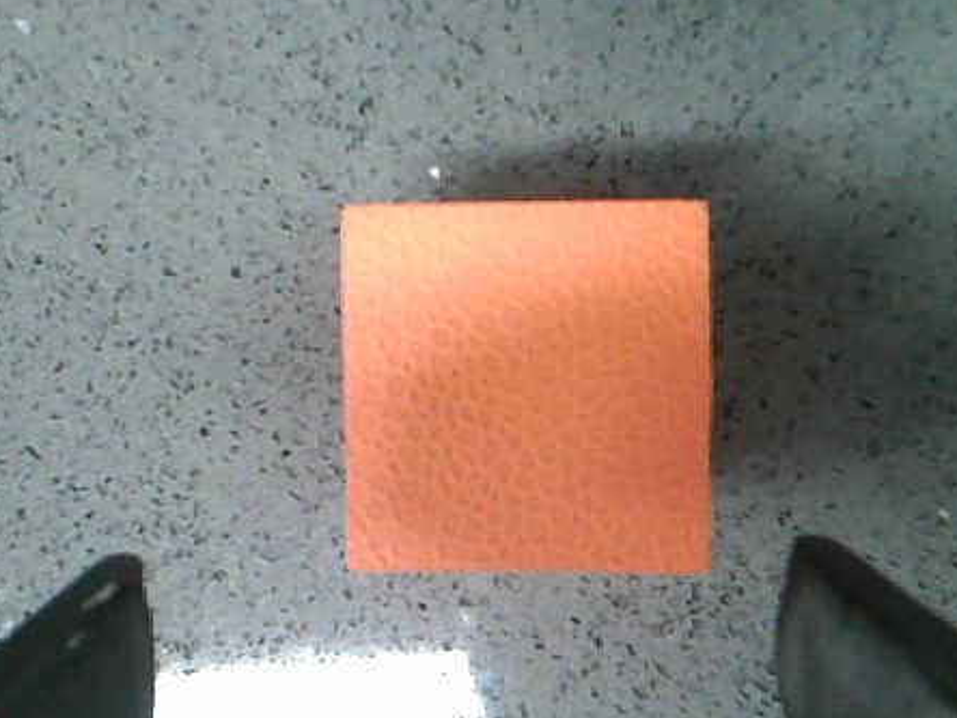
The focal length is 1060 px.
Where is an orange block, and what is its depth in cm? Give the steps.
Pixel: (529, 356)
Edge pixels: (345, 387), (712, 387)
Apparent span = 712 - 345 = 367 px
Actual span ~ 5.9 cm
Distance = focal length * actual span / apparent span = 1060 * 5.9 / 367 = 17.0 cm
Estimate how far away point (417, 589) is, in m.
0.233
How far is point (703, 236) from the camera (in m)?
0.173
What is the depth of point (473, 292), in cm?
17.3
